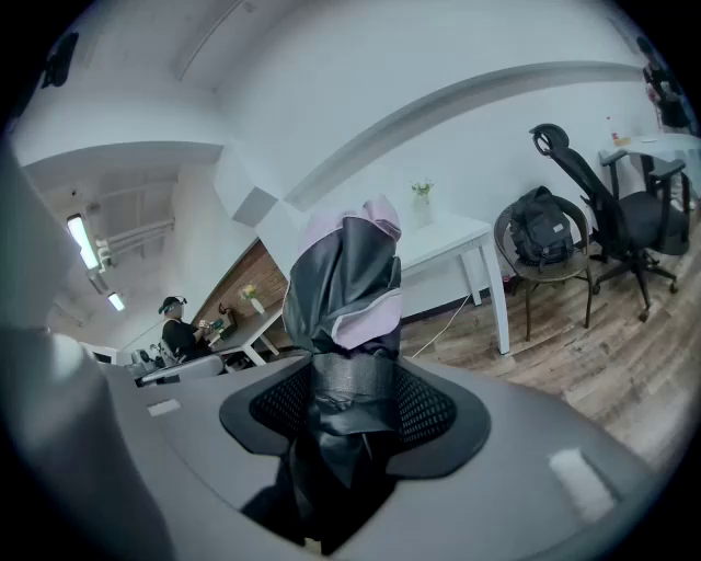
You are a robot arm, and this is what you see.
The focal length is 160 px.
Q: how far away is the point at (392, 248) from the camera in this shot
A) 0.515 m
B) 0.242 m
C) 0.113 m
D) 0.053 m
A: C
Q: camera to the point at (362, 311) distance pls
A) 0.194 m
B) 0.098 m
A: B
Q: Is the distance from the camera to the point at (482, 284) smaller than the distance from the camera to the point at (301, 309)?
A) Yes
B) No
A: B
Q: camera to the point at (315, 157) distance pls
A) 0.946 m
B) 0.379 m
C) 0.599 m
A: A
Q: distance from camera to the point at (493, 222)?
A) 0.603 m
B) 0.891 m
C) 0.409 m
A: B
